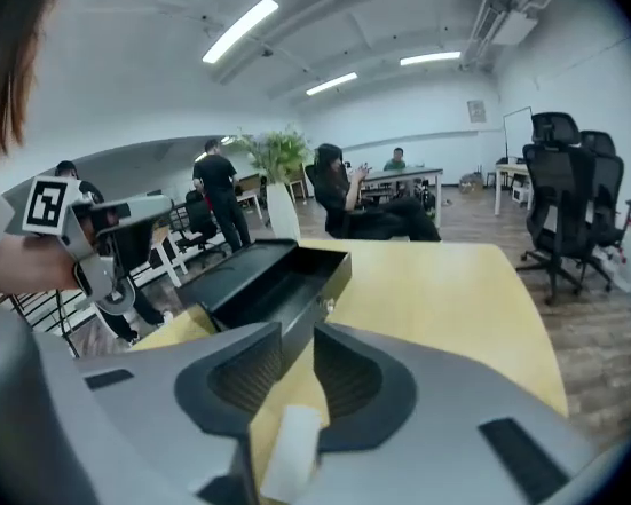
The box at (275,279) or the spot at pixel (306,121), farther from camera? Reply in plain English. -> The spot at pixel (306,121) is the farther one.
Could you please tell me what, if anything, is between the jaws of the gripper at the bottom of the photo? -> Nothing appears to be gripped.
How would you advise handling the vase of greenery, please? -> Grip the vase gently around its body and keep it upright so that it doesn't tip over.
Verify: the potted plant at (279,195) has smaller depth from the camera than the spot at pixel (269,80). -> Yes.
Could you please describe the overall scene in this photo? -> The photo shows a bright, open office-like room with white walls, ceiling strip lights and a wood-look floor. A light yellow table stands in the foreground, while several people, desks and black office chairs are farther back. Some of the people are seated and others are standing.
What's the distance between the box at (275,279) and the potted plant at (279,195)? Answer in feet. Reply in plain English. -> Around 0.7 ft.
